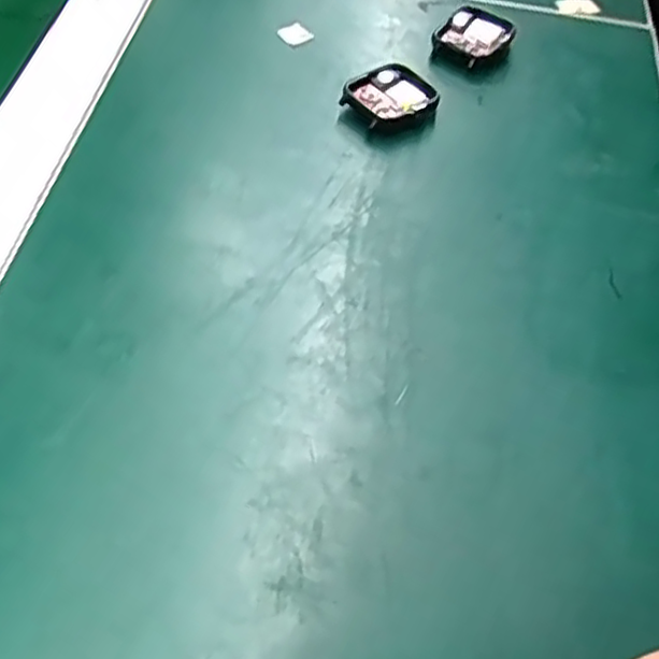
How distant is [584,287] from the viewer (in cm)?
32.7

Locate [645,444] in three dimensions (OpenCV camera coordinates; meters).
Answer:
(0.121, 0.045, 0.278)

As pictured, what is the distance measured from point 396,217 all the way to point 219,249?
0.272 ft

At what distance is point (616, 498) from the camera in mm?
265

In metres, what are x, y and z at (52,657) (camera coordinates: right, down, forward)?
(-0.083, 0.098, 0.210)

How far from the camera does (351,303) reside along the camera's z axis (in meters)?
0.307

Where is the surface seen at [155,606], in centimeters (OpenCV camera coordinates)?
(-5.6, 8.9, 22.5)

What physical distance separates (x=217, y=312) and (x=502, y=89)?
217 mm

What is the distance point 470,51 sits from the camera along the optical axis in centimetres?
42.3

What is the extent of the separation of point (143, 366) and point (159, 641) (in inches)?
4.08

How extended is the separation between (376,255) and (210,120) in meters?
0.118

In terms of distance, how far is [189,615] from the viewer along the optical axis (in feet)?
0.738

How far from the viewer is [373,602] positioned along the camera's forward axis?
23.2cm

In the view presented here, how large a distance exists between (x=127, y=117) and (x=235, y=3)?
112 mm

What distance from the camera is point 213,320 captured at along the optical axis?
0.961ft

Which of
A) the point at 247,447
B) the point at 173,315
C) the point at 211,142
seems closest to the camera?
the point at 247,447

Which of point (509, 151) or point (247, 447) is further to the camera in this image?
point (509, 151)

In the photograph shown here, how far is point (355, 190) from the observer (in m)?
0.349

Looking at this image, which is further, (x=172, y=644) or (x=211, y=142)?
(x=211, y=142)

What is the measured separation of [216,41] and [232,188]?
11.1cm

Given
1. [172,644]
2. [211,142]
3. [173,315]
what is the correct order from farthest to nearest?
1. [211,142]
2. [173,315]
3. [172,644]

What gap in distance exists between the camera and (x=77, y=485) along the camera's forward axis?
0.810 feet

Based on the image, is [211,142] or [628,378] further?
[211,142]
